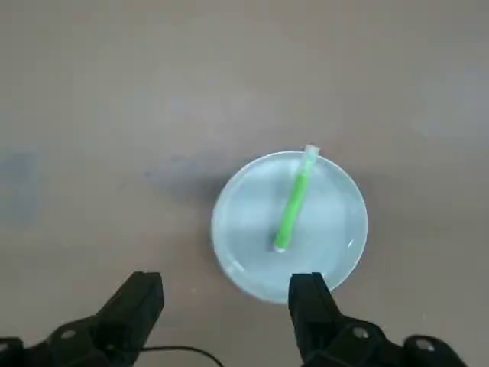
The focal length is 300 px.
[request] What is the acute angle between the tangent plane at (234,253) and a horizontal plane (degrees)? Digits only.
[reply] 10
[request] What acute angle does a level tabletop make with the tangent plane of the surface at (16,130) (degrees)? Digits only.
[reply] 0
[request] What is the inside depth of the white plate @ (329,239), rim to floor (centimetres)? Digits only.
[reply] 1.1
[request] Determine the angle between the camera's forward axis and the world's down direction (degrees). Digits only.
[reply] 5
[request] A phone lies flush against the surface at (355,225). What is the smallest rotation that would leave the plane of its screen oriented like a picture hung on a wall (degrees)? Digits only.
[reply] 72
